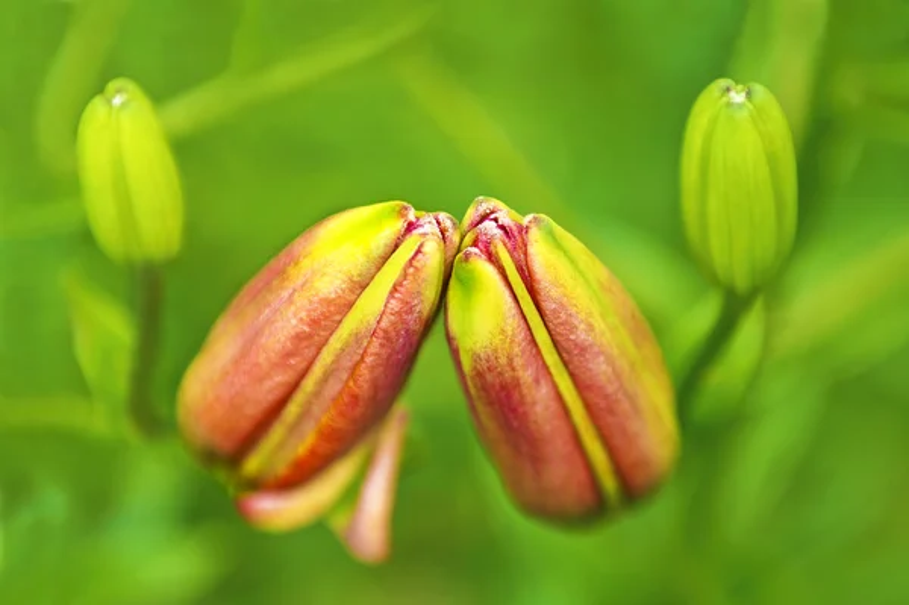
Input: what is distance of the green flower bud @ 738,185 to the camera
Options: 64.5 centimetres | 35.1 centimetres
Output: 35.1 centimetres
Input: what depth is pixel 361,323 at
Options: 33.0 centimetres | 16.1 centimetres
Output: 33.0 centimetres
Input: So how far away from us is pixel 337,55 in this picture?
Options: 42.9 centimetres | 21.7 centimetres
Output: 42.9 centimetres
